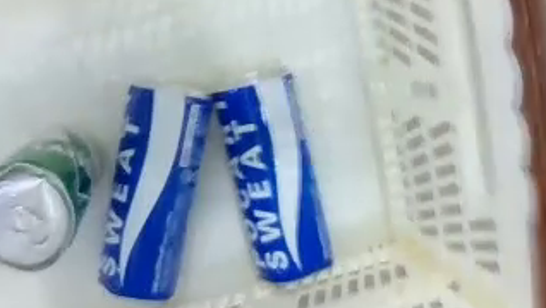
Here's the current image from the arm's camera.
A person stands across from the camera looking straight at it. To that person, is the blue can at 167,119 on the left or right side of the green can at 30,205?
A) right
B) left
B)
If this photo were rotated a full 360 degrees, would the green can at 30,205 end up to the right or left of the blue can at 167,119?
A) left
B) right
A)
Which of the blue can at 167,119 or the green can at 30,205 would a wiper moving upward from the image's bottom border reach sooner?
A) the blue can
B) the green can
B)
